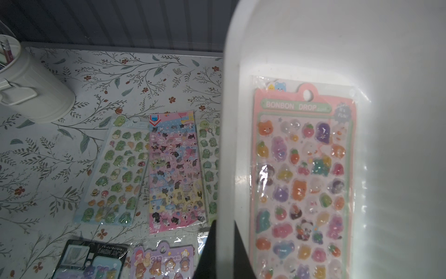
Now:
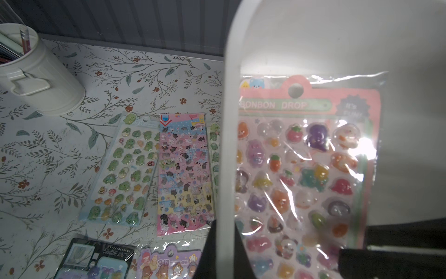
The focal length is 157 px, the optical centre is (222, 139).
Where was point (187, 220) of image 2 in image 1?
[178, 217]
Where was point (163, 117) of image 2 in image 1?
[152, 117]
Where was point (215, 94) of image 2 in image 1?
[205, 91]
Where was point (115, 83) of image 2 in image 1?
[104, 87]
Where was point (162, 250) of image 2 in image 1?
[155, 247]
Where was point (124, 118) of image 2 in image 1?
[114, 121]
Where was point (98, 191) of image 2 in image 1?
[91, 193]
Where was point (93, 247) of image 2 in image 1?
[88, 247]
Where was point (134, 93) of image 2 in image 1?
[123, 95]
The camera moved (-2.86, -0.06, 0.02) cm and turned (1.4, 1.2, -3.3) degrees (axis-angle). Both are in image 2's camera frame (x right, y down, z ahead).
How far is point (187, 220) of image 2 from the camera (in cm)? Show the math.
Same point in image 1: (178, 217)
Lens distortion: small, but non-square pixels can throw off triangulation
Depth by eye: about 26.6 cm
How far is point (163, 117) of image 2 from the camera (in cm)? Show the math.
Same point in image 1: (152, 117)
Lens distortion: small
Without the rotation = (152, 117) rotated by (-1.4, -1.2, 3.3) degrees = (150, 117)
Shift in x = 150 - 163 = -13 px
Pixels from centre = 150 - 222 = -72 px
Depth = (focal length * move right - pixels from centre * move ahead) / shift = (157 * (-2.86) - (-72) * 0.02) / (-13) = (-449.02 - (-1.44)) / (-13) = -447.58 / (-13) = 34.4 cm
